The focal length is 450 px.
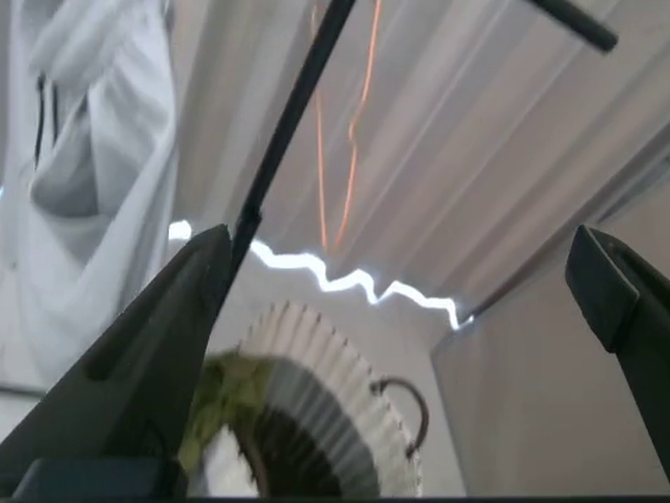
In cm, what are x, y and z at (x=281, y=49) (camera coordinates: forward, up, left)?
(107.5, 48.0, 12.6)

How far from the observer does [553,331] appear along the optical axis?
123.1cm

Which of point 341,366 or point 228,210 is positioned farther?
point 228,210

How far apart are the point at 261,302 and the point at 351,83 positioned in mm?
710

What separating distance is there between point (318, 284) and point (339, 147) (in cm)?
52.7

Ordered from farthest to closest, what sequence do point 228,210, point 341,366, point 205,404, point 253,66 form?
1. point 228,210
2. point 253,66
3. point 341,366
4. point 205,404

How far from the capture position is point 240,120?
1.193 metres

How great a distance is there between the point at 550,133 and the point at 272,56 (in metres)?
0.813

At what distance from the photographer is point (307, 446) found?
1066 mm

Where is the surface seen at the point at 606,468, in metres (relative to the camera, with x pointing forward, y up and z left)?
(1.001, -0.509, -0.635)

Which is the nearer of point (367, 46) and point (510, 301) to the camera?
point (367, 46)

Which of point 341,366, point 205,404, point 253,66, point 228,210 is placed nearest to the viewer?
point 205,404

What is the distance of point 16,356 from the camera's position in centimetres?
104.2

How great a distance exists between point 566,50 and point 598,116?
0.250 metres

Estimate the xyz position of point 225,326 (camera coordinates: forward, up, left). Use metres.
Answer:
(1.332, -0.216, 0.316)

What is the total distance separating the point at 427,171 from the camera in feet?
4.405

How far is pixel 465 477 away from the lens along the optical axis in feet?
4.356

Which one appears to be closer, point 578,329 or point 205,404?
point 205,404

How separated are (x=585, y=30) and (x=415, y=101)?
76.4 centimetres

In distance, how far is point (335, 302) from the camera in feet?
5.209

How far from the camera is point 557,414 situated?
1146 mm

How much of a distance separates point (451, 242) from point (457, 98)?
1.782 ft

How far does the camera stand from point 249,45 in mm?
1067
